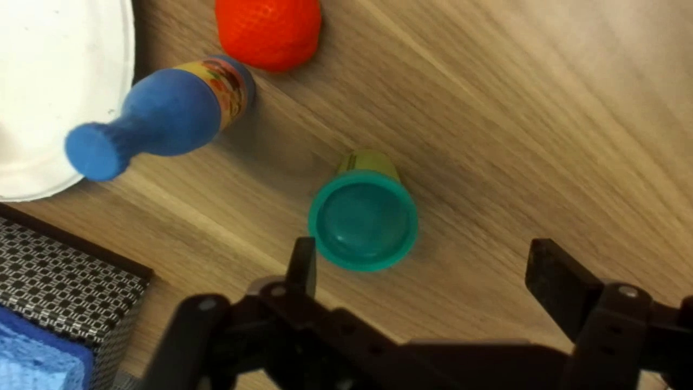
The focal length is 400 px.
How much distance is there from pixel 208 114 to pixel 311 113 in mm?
70

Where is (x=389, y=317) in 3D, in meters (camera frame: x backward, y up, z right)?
(-0.274, -0.083, 0.028)

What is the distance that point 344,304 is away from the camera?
272 millimetres

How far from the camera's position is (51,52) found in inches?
8.30

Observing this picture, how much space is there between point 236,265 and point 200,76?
140mm

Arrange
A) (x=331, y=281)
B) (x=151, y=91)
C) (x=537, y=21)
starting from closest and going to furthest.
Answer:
(x=151, y=91) < (x=537, y=21) < (x=331, y=281)

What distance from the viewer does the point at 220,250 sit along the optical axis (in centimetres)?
26.0

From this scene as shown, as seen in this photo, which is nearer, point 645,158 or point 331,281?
point 645,158

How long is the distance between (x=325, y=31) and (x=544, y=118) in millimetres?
122

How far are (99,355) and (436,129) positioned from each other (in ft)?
0.757

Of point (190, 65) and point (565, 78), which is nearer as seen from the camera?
point (190, 65)

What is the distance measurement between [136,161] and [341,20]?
14.5 cm

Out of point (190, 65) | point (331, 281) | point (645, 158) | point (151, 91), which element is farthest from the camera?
point (331, 281)

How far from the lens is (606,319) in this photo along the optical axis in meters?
0.095

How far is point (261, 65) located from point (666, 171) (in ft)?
0.715

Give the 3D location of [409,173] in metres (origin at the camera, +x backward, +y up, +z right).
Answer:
(-0.227, 0.014, 0.035)

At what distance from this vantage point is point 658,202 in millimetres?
223

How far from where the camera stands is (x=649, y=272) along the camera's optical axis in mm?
243

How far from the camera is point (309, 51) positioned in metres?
0.179

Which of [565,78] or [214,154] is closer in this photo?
[565,78]

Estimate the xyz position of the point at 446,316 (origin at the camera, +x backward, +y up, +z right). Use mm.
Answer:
(-269, -80, 67)

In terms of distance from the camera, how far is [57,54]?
0.211 metres

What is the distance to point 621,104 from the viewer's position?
0.202 m
